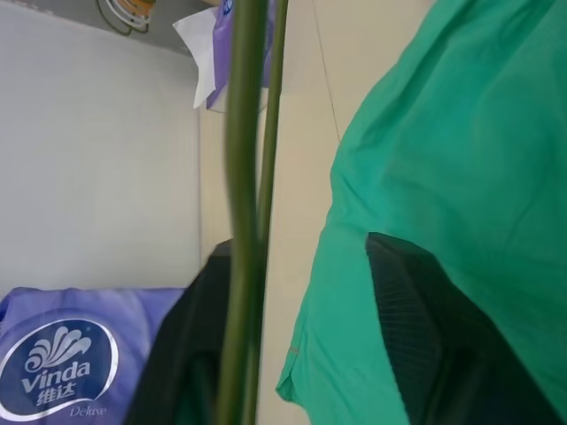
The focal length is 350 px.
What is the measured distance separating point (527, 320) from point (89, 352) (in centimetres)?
42.0

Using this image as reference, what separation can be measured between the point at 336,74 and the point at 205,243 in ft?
1.367

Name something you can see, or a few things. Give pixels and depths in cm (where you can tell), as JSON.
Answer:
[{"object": "shorts", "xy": [461, 134], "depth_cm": 15.6}, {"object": "wire", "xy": [244, 134]}]

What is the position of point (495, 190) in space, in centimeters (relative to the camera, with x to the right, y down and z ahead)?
(8.5, -1.0, 13.9)

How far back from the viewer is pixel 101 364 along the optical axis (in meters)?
0.385

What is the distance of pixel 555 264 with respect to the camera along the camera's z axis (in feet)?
0.388

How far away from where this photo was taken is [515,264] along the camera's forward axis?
0.132 metres

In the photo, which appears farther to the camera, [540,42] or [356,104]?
[356,104]

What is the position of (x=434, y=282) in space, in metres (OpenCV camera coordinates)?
(0.032, 0.014, 0.074)

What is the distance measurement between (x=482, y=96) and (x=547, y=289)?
8.1cm

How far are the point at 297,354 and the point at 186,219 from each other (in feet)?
1.344

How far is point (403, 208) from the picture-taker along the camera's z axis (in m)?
0.189

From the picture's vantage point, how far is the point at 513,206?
132 mm

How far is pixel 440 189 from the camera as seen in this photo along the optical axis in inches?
6.52

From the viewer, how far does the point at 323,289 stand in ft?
0.846

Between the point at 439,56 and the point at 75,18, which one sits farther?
the point at 75,18

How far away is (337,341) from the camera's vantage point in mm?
239
